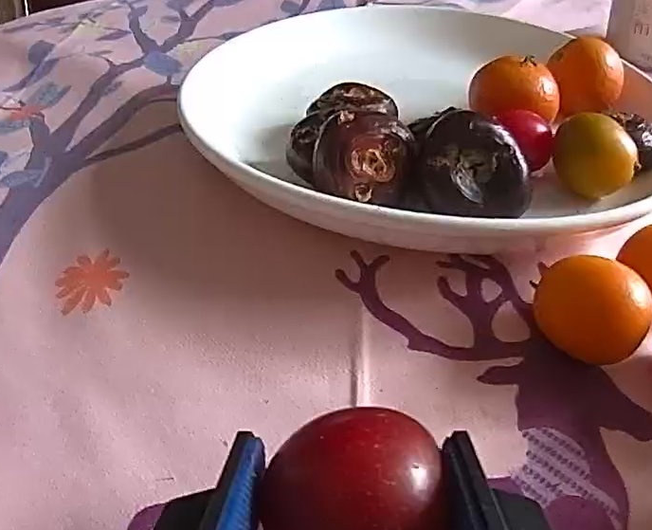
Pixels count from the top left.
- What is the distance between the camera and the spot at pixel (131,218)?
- about 25.1 centimetres
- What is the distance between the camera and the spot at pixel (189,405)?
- about 17.6 centimetres
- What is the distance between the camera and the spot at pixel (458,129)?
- about 20.8 centimetres
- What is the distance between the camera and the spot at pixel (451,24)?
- about 36.8 centimetres
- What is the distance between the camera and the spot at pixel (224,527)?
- about 8.7 centimetres
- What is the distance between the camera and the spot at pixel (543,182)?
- about 25.0 centimetres
